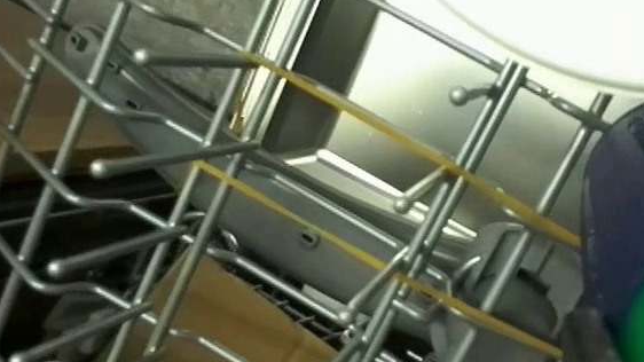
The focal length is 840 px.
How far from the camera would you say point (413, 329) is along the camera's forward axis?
11.31 inches

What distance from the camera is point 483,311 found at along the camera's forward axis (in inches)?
9.99

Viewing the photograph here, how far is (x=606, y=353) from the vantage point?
0.138 metres

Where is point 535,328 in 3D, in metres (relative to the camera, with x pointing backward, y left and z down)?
(-0.260, -0.068, 0.047)

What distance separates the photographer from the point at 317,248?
32.5cm

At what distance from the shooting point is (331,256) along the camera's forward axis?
32.4 cm

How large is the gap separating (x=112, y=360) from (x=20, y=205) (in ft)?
0.473

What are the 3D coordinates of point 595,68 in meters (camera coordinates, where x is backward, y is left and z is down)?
(-0.165, -0.054, -0.023)

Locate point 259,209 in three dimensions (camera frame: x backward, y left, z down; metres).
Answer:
(-0.326, 0.023, 0.011)

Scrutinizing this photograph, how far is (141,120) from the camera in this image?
0.303 m

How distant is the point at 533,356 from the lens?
0.853ft

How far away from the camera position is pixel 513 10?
17.6 cm

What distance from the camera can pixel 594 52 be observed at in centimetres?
16.5
